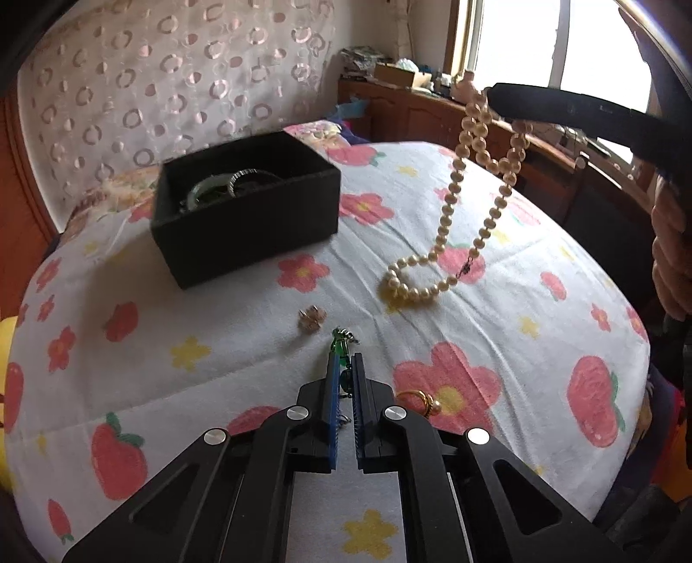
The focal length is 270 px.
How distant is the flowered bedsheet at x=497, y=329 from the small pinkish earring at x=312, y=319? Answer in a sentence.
Measured in 3D, the distance from the small pinkish earring at x=312, y=319 to the flowered bedsheet at x=497, y=329 is 0.123 m.
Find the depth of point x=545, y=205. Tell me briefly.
Measured from the camera, point x=545, y=205 is 0.961 m away.
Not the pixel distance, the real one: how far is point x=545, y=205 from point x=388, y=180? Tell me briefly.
Point x=545, y=205 and point x=388, y=180 are 1.178 m apart.
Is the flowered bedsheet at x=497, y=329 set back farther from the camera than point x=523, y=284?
no
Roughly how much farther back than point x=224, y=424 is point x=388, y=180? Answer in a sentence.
The depth offset of point x=388, y=180 relative to point x=224, y=424 is 0.166 m.
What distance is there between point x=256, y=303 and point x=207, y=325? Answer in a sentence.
The real-world distance between point x=256, y=303 and point x=207, y=325 is approximately 0.035 m.
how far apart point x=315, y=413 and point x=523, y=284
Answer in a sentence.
A string stretched from point x=315, y=413 to point x=523, y=284 would measure 0.200 m.
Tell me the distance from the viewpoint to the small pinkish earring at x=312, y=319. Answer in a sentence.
Looking through the camera, the small pinkish earring at x=312, y=319 is about 0.148 m away.
